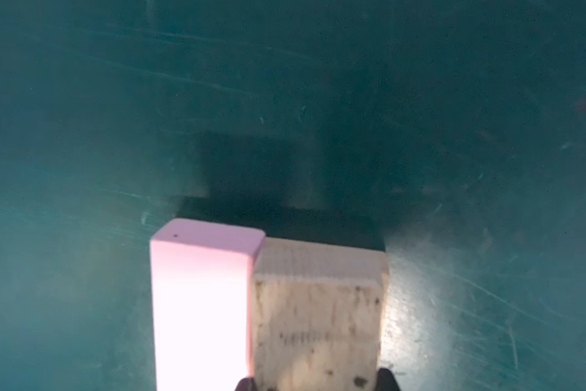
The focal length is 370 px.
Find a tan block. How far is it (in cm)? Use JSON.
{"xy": [320, 286], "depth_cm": 8.2}
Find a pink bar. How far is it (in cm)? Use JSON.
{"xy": [201, 254], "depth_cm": 9.7}
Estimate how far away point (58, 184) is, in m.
0.13
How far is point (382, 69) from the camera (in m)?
0.11
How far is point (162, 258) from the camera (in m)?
0.10
